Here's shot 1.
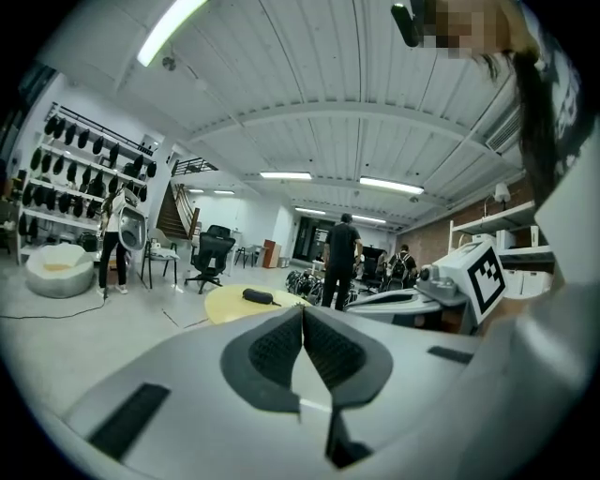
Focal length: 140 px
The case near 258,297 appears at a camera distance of 0.68 m.
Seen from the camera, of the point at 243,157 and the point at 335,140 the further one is the point at 243,157.
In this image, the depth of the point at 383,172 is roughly 2.53 m.
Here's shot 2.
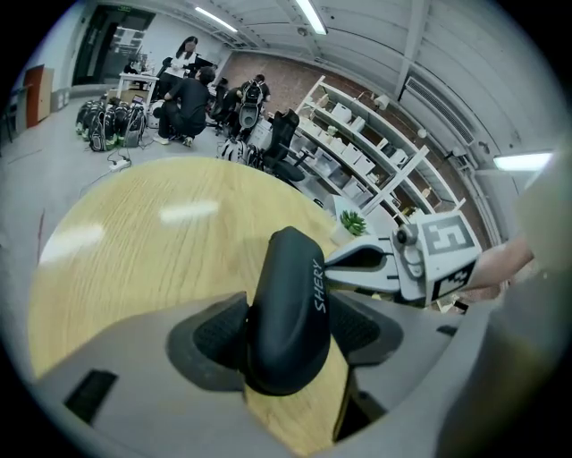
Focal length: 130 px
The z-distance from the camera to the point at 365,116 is 1.65 m.
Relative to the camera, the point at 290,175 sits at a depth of 1.53 m.
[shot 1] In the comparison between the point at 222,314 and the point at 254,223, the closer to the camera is the point at 222,314.
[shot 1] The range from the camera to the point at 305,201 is 5.12 m.
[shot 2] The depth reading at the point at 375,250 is 0.17 m.
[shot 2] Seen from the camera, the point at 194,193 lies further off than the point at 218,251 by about 0.03 m.
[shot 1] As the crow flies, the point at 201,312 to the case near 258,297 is 1.37 m.
